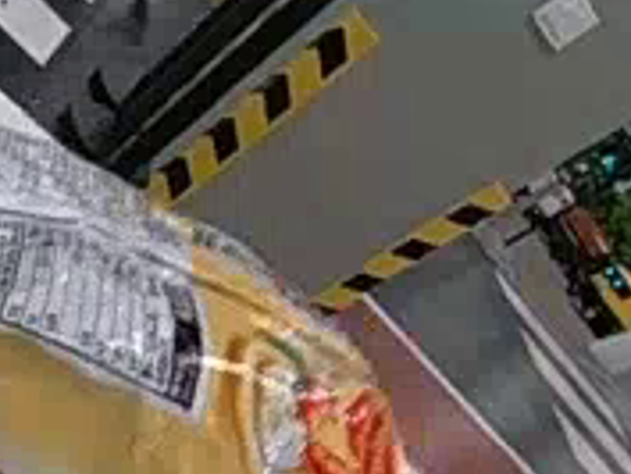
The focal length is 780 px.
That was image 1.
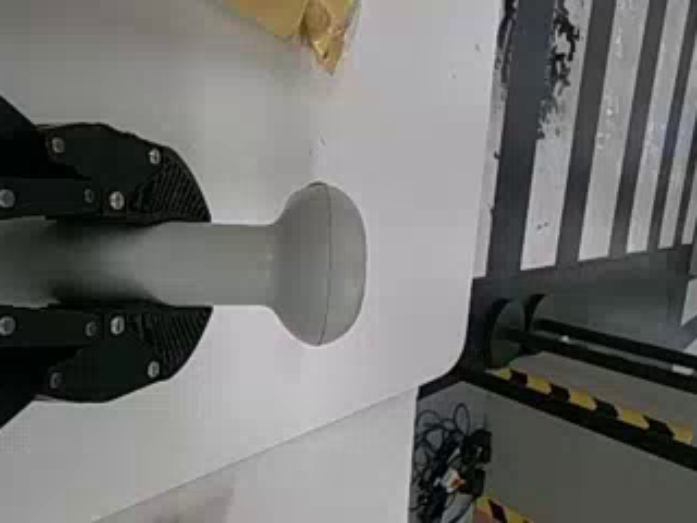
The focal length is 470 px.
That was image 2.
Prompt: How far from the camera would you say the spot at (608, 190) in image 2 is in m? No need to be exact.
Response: about 2.9 metres

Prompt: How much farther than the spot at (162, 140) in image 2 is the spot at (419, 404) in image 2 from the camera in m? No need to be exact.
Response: about 1.6 metres

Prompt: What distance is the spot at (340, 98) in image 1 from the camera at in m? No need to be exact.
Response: about 2.2 metres

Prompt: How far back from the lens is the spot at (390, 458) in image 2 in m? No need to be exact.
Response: about 0.5 metres

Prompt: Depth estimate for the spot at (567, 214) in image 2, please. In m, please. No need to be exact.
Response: about 2.5 metres

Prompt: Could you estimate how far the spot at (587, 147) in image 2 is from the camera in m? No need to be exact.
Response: about 2.5 metres

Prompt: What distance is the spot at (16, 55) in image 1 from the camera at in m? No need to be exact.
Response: about 2.2 metres

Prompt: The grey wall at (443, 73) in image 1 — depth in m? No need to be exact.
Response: about 2.2 metres

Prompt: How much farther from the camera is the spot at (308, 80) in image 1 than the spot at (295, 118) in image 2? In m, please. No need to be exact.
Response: 1.9 metres

